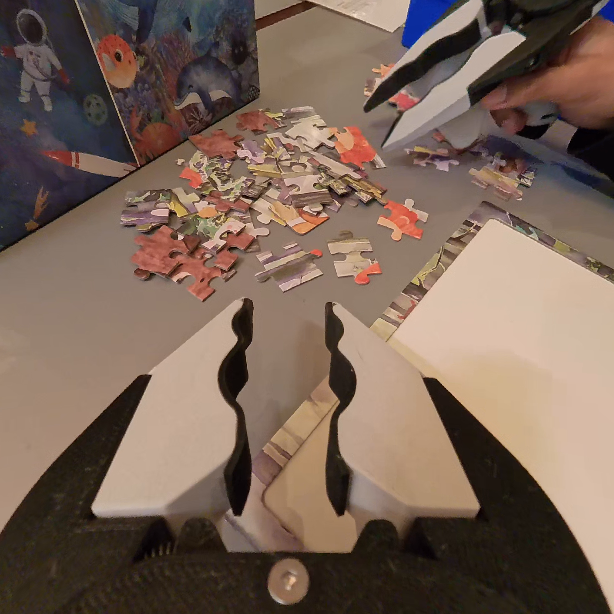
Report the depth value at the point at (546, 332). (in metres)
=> Around 0.230 m
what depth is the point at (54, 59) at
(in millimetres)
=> Around 202 mm
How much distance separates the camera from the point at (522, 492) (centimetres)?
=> Around 6.5 cm
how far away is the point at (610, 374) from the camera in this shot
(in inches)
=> Around 8.6 in
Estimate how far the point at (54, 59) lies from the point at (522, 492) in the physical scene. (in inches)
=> Around 11.1 in
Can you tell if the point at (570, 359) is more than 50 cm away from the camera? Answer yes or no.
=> No
